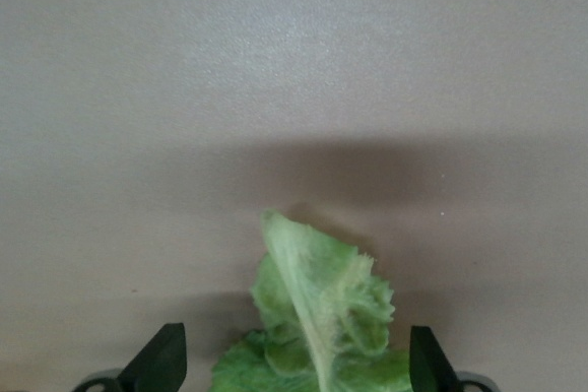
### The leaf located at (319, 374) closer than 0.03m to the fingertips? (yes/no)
yes

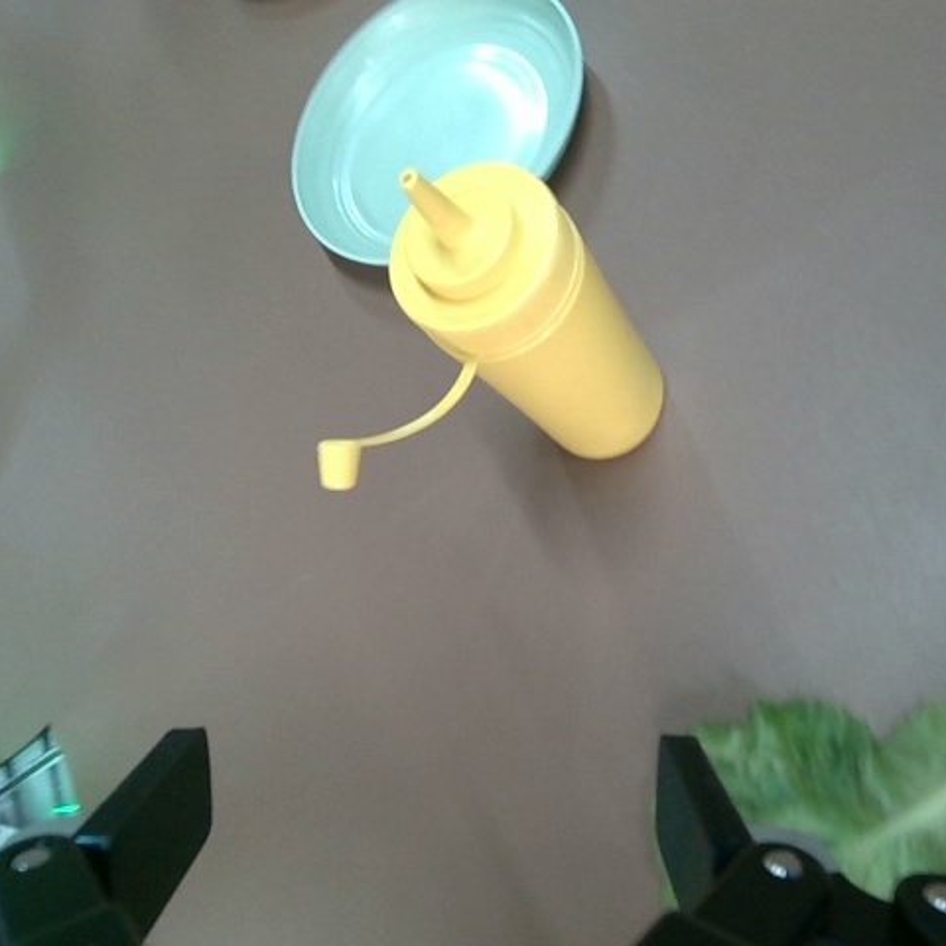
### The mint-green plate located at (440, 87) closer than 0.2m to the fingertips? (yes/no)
no

